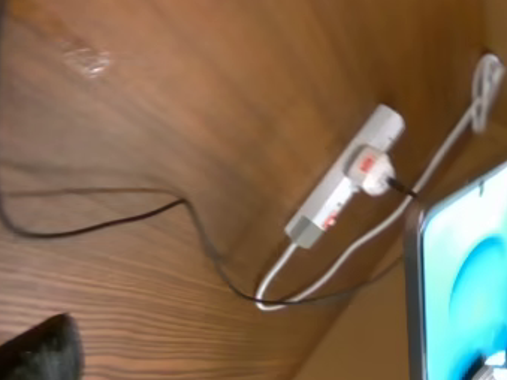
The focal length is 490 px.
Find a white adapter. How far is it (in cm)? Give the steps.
Pixel: (316, 219)
Endpoints: (296, 243), (395, 112)
Span in the image = √((395 - 296)² + (243 - 112)²) = 164 px
True span ≈ 20.2 cm
Distance = focal length × true span / span in the image = 490 × 20.2 / 164 = 60.4 cm
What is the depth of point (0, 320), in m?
0.346
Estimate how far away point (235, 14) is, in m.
0.358
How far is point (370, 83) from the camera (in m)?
0.556
